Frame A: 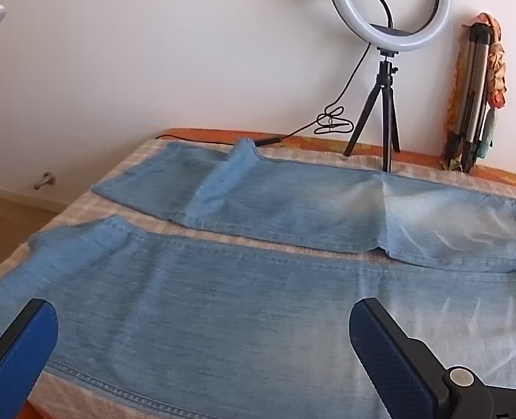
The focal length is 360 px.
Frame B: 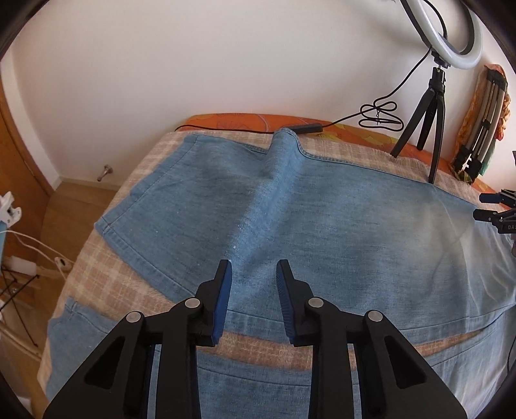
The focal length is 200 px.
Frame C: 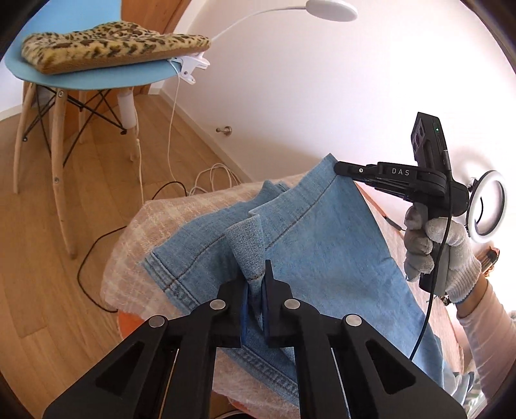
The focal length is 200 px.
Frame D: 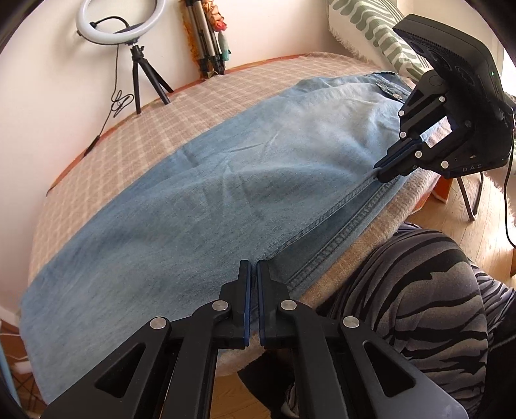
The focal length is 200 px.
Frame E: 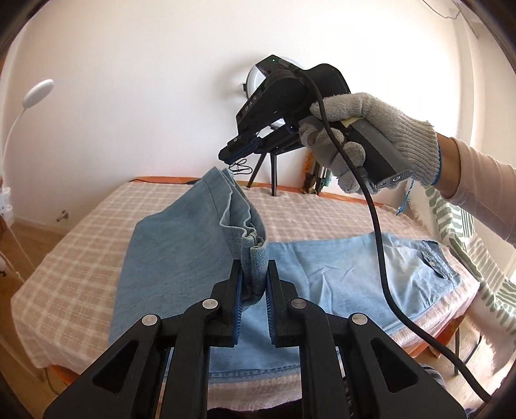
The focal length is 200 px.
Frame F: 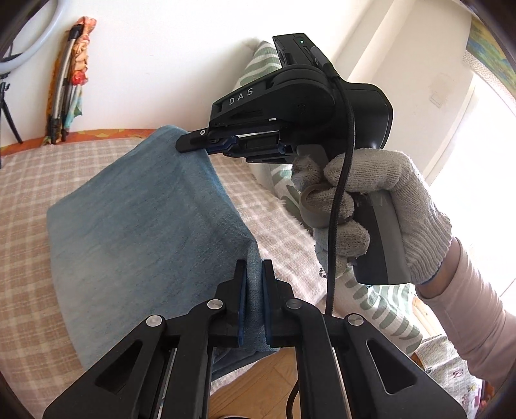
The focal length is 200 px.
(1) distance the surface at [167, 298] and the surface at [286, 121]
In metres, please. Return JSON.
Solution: {"estimate_m": 0.158}
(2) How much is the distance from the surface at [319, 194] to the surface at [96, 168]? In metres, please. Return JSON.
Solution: {"estimate_m": 0.408}
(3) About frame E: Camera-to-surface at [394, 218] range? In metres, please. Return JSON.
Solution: {"estimate_m": 0.660}
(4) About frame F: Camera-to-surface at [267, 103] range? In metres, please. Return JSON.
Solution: {"estimate_m": 0.104}
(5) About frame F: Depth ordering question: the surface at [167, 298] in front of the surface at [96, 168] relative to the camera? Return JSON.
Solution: {"estimate": true}
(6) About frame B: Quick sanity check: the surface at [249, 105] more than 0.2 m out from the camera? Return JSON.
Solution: {"estimate": true}
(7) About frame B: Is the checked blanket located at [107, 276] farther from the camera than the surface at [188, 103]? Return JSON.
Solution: {"estimate": false}
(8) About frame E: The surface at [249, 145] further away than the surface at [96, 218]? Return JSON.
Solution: {"estimate": false}
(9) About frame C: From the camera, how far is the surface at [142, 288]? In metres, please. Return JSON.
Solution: {"estimate_m": 0.150}
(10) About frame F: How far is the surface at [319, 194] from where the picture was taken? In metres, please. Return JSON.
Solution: {"estimate_m": 0.119}
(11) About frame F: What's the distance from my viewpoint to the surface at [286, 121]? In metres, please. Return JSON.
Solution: {"estimate_m": 0.120}
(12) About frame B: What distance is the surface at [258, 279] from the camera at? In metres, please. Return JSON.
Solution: {"estimate_m": 0.179}
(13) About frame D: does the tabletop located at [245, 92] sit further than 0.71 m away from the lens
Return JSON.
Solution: {"estimate": false}
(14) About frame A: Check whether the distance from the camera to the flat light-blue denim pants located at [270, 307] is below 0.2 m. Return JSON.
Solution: {"estimate": false}
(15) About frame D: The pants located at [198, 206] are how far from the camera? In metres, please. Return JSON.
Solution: {"estimate_m": 0.186}
